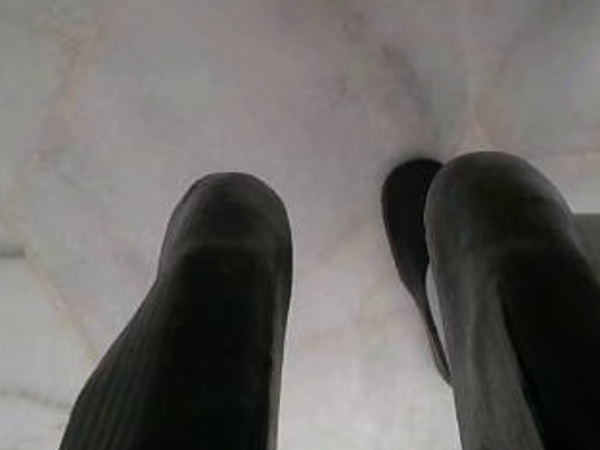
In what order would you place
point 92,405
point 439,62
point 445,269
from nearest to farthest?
point 92,405
point 445,269
point 439,62

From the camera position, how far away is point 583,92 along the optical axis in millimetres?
606

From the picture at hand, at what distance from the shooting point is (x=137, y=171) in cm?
63.3

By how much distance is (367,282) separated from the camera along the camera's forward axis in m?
0.633

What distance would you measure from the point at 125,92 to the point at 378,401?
1.058 ft

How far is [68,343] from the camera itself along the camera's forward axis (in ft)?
2.161

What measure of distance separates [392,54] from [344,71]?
4.0 centimetres

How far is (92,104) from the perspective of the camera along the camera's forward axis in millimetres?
628

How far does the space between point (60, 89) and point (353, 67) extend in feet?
0.778

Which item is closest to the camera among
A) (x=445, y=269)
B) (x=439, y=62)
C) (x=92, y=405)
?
(x=92, y=405)

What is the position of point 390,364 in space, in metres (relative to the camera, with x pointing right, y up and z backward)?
(0.073, -0.112, -0.641)

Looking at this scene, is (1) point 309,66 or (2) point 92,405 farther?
(1) point 309,66

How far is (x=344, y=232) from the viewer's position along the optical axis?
2.063 ft

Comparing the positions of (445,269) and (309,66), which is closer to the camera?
(445,269)

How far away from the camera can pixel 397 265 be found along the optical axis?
622mm

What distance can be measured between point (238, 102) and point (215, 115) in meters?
0.021

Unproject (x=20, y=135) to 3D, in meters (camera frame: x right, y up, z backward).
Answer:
(-0.228, 0.074, -0.636)

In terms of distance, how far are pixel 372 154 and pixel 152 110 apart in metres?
0.180

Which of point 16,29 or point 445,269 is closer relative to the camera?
point 445,269

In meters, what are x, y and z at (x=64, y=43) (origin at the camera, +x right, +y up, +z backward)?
(-0.190, 0.147, -0.623)

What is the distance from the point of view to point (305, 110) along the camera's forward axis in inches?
24.29

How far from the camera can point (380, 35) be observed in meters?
0.607

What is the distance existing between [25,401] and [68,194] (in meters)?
0.180
